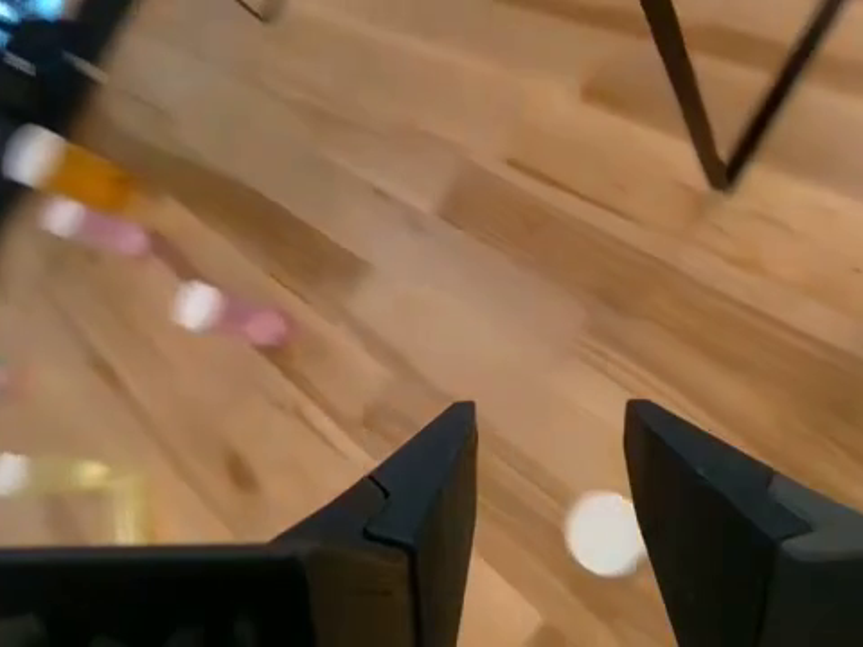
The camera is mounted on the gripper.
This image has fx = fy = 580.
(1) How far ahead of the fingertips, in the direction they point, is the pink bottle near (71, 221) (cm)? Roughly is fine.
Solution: Something like 31 centimetres.
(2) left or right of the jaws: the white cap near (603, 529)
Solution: From what I can see, right.
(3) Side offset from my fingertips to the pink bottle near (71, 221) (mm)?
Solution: 321 millimetres to the left, more or less.
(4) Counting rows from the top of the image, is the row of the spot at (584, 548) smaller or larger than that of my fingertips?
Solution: The row number is larger for the spot at (584, 548).
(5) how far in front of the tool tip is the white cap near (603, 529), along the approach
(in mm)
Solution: About 113 millimetres.
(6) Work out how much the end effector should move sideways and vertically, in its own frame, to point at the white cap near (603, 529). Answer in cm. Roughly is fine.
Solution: Go 3 centimetres to the right and 12 centimetres down.
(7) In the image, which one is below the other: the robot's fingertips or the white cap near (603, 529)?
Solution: The white cap near (603, 529) appears below the robot's fingertips in the image.
